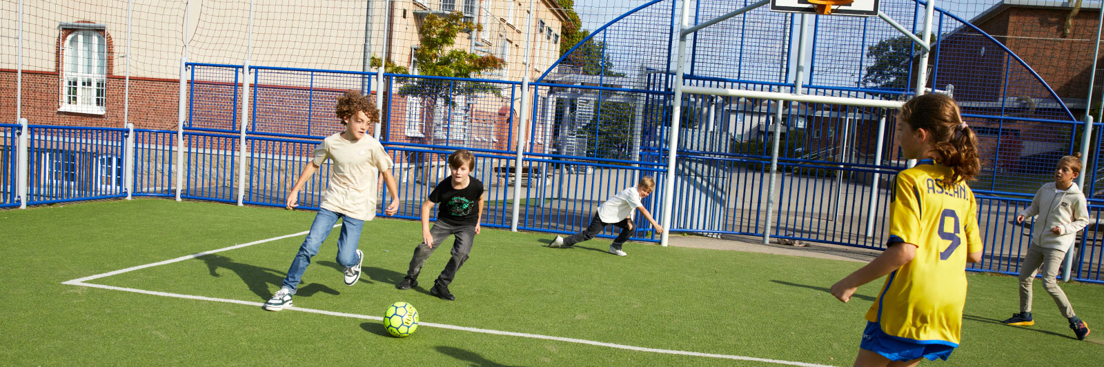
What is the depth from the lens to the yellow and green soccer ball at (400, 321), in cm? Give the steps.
Edges: (382, 319), (419, 319)
True span across the view ≈ 24.3 cm
Span in pixels = 419 − 382 = 37 px
Focal length ≈ 660 px
Depth = focal length × true span / span in pixels = 660 × 24.3 / 37 = 433.5 cm
